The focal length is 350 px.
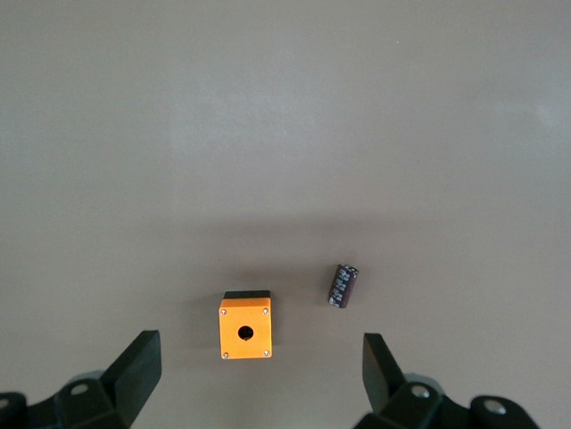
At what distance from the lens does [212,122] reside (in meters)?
0.50

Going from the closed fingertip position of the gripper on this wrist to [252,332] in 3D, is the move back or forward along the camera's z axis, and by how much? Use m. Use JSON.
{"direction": "forward", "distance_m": 0.324}

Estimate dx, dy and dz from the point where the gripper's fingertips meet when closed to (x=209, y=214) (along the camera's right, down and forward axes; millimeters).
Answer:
(-107, -61, 355)

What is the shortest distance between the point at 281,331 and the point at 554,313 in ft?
1.50

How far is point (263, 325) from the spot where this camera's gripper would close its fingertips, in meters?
0.33

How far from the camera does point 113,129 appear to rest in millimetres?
492

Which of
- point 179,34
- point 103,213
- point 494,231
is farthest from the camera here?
point 494,231

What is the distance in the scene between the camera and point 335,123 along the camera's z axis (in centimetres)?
50.7

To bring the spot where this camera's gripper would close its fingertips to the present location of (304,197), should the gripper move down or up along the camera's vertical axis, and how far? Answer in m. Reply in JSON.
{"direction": "up", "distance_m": 0.088}

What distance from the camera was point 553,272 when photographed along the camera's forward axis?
0.56m

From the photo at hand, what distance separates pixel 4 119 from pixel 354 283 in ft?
1.82

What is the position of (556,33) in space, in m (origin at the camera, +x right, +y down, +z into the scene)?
(0.393, -0.267, 0.502)

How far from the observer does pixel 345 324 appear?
55.7 centimetres

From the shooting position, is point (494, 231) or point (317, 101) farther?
point (494, 231)

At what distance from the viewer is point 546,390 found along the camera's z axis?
595 mm

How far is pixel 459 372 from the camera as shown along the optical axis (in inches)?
22.86

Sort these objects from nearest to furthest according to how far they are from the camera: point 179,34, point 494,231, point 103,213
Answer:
point 179,34
point 103,213
point 494,231

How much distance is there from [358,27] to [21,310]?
25.90 inches

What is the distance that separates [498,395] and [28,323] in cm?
78.3

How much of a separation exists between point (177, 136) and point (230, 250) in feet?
0.61

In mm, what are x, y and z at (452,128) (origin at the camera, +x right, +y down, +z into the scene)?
(248, -132, 516)

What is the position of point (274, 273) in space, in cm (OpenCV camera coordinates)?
(-2.1, 9.0, 53.8)

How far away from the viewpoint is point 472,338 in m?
0.57

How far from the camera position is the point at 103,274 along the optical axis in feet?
1.72

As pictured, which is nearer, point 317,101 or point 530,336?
point 317,101

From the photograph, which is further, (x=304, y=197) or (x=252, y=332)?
(x=304, y=197)

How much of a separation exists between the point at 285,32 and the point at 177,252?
14.01 inches
